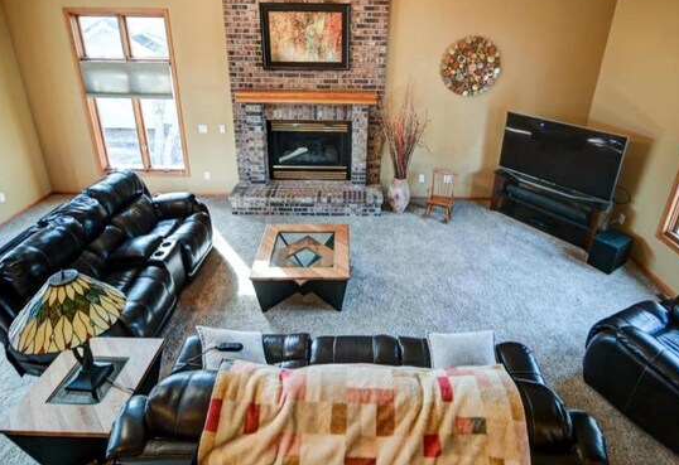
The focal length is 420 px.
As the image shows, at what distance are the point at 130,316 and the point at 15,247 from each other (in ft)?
3.04

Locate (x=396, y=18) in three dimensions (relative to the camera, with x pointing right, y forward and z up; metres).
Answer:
(0.69, 4.96, 2.59)

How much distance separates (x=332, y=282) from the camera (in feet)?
11.7

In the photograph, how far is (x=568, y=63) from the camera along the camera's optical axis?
5123 mm

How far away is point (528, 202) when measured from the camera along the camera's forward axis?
524cm

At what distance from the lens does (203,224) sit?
169 inches

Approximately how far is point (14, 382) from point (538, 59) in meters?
6.12

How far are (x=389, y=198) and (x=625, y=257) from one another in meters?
2.78

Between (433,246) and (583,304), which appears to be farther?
(433,246)

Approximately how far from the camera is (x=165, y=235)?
158 inches

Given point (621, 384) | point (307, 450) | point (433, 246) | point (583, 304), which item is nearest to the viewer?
point (307, 450)

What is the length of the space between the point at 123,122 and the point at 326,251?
3.73 metres

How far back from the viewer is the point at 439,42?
5.06m

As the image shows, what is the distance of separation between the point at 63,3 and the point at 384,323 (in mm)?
5169

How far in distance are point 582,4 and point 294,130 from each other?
149 inches

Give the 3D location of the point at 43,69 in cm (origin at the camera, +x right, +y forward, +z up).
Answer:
(-368, 529, 203)

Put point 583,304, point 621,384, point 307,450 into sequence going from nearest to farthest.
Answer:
1. point 307,450
2. point 621,384
3. point 583,304

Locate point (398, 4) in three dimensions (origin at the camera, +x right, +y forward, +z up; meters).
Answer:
(0.70, 4.89, 2.72)

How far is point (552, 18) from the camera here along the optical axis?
4.91 metres

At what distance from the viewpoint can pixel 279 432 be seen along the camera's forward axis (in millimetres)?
1601

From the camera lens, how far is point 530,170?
5.23 meters

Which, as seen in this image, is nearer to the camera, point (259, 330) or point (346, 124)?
point (259, 330)

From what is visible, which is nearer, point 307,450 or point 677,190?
point 307,450
